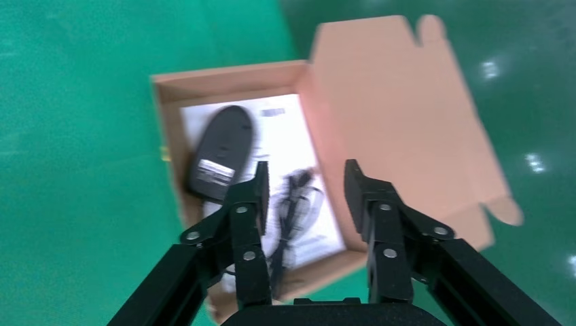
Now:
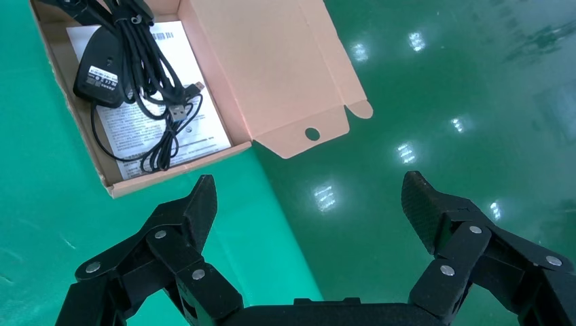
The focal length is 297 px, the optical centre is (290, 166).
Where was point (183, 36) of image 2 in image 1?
[298, 112]
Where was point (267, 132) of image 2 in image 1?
hidden
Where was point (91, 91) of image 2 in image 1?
[201, 187]
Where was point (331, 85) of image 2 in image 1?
[467, 176]
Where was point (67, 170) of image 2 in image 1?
hidden
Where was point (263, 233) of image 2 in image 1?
out of view
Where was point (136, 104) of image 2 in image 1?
hidden
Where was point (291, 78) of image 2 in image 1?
[423, 170]
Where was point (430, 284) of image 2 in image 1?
on the gripper
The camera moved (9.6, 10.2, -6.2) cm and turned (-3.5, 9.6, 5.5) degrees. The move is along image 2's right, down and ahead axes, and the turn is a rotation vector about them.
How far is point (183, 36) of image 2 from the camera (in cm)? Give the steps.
Match in image 1: (298, 112)
Lens distortion: small
Without the rotation = (298, 112) rotated by (3.5, -9.6, -5.5) degrees = (242, 94)
Shift in x = 242 - 183 = 59 px
Pixels from centre = 242 - 290 = -48 px
Depth = (focal length * move right - pixels from centre * move ahead) / shift = (297 * 9.6 - (-48) * (-6.2)) / 59 = (2851.2 - 297.6) / 59 = 2553.6 / 59 = 43.3 cm
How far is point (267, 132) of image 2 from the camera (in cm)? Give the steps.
Match in image 1: hidden, so can't triangulate
Depth by eye: about 42.8 cm
